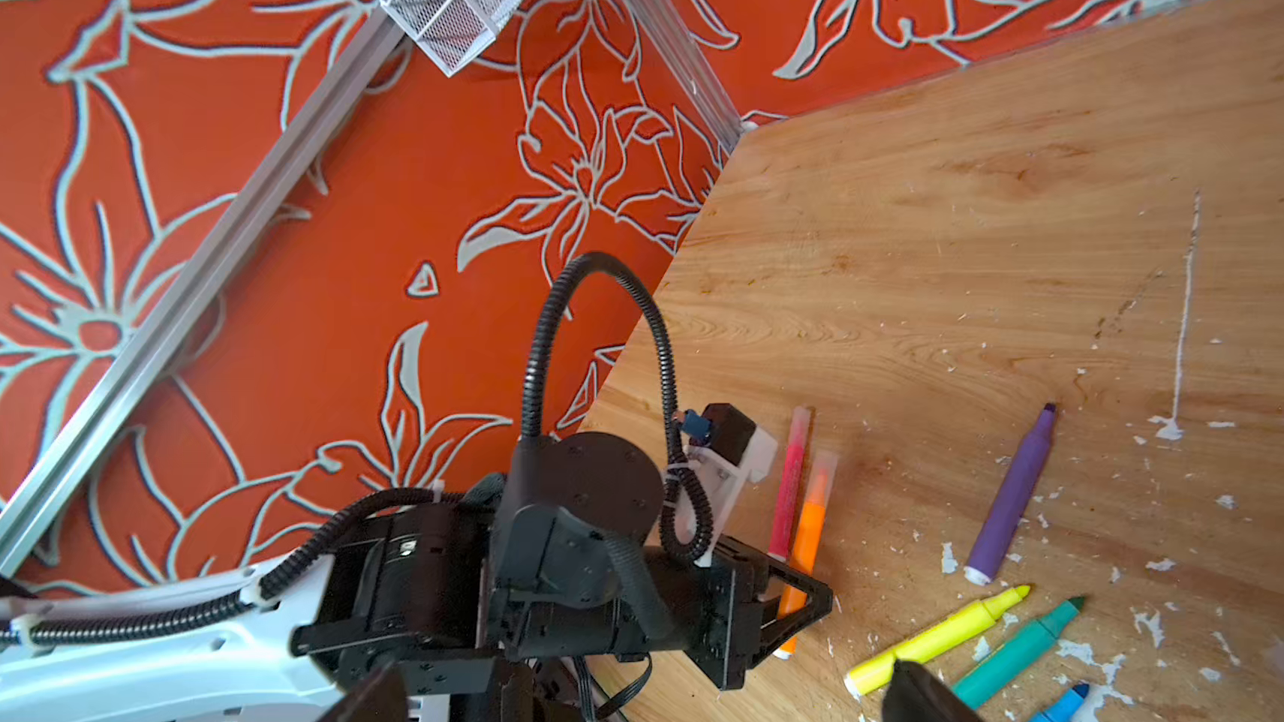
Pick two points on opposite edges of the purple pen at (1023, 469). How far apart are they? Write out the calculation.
Real size ≈ 12.5 cm
Edges: (974, 583), (1053, 403)
Size in pixels = √((1053 − 974)² + (583 − 403)²) = 197 px
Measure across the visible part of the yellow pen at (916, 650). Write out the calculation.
Real size ≈ 12.4 cm
Edges: (848, 689), (1030, 587)
Size in pixels = √((1030 − 848)² + (689 − 587)²) = 209 px
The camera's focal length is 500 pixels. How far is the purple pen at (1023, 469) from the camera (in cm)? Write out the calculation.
Distance = focal length × real size ÷ size in pixels = 500 × 12.5 ÷ 197 = 31.7 cm
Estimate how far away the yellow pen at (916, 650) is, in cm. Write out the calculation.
Distance = focal length × real size ÷ size in pixels = 500 × 12.4 ÷ 209 = 29.7 cm
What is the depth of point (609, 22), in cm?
69.7
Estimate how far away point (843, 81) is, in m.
0.671
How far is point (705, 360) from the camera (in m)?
0.602
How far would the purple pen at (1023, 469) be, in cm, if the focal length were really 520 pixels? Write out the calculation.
Distance = focal length × real size ÷ size in pixels = 520 × 12.5 ÷ 197 = 33.0 cm
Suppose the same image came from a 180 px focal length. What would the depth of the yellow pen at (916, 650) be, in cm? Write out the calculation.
Distance = focal length × real size ÷ size in pixels = 180 × 12.4 ÷ 209 = 10.7 cm
